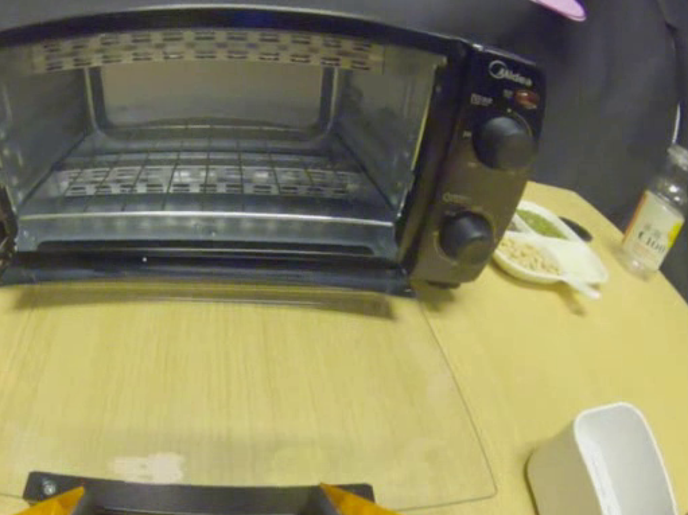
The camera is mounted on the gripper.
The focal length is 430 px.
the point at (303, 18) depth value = 18.5 cm
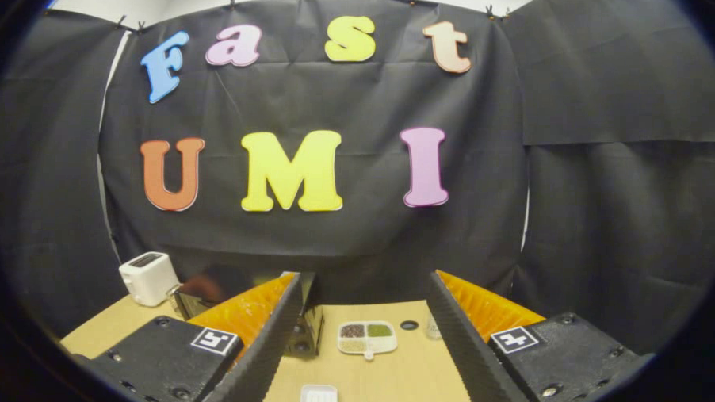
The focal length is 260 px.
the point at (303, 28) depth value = 74.7 cm
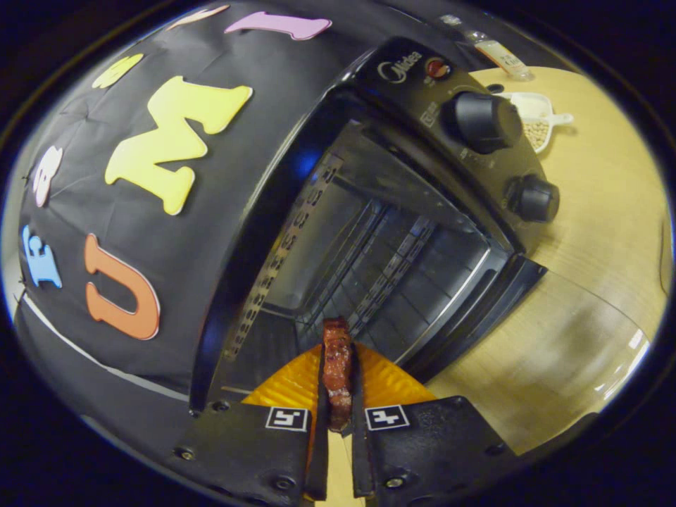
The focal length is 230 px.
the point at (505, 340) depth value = 13.7 cm
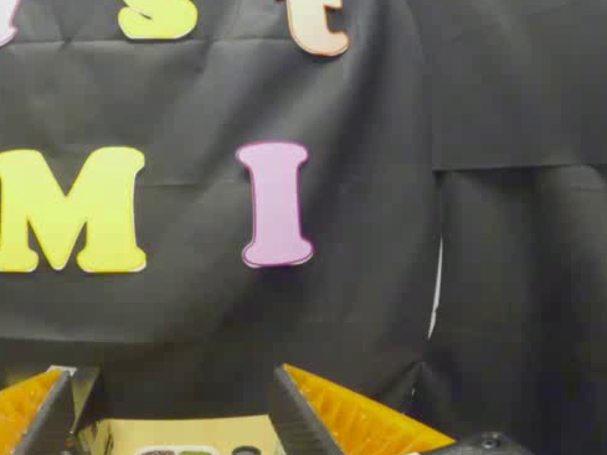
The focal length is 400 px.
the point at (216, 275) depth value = 84.3 cm
